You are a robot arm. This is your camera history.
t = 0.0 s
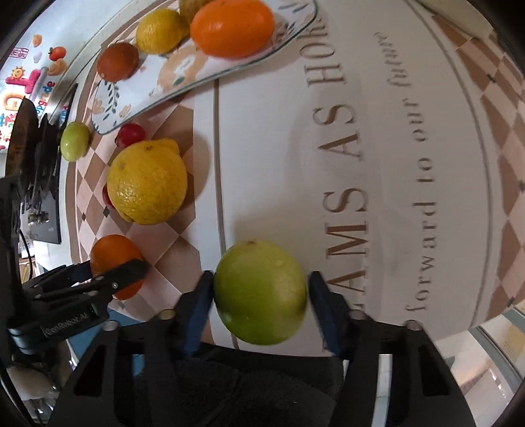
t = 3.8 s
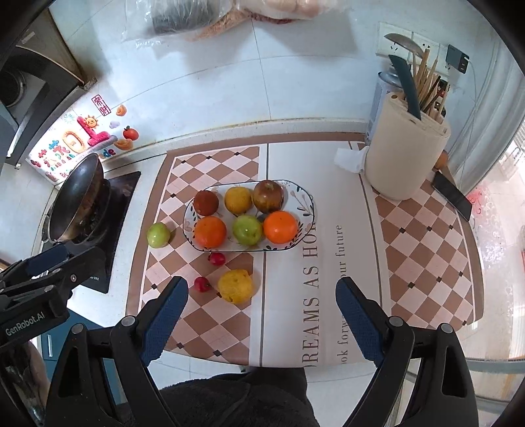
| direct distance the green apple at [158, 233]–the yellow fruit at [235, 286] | 21.8 centimeters. |
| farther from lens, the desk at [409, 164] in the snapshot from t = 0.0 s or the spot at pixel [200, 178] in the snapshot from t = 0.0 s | The spot at pixel [200, 178] in the snapshot from t = 0.0 s. |
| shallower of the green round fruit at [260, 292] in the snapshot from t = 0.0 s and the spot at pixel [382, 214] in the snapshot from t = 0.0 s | The green round fruit at [260, 292] in the snapshot from t = 0.0 s. |
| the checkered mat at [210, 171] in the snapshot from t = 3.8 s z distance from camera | 51.7 centimeters. |
